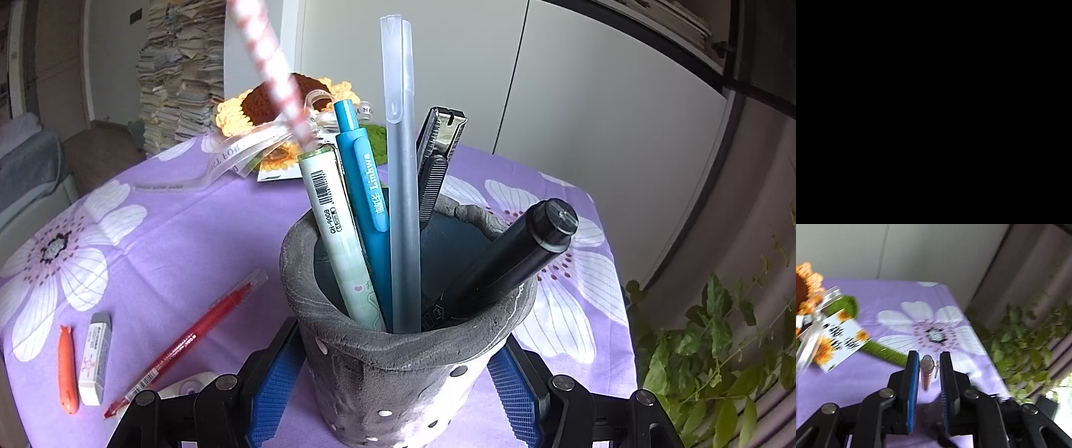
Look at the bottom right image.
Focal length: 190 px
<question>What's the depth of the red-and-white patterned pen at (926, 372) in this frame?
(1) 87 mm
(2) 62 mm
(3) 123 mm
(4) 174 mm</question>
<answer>(3)</answer>
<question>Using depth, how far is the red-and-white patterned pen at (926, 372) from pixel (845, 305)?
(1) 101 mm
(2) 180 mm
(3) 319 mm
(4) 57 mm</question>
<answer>(3)</answer>
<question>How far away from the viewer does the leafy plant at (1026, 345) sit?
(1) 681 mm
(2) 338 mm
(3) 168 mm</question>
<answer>(1)</answer>
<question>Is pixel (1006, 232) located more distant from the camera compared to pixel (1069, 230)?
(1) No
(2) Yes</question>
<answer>(2)</answer>
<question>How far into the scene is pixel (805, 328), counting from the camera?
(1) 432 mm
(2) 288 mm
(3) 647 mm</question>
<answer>(2)</answer>
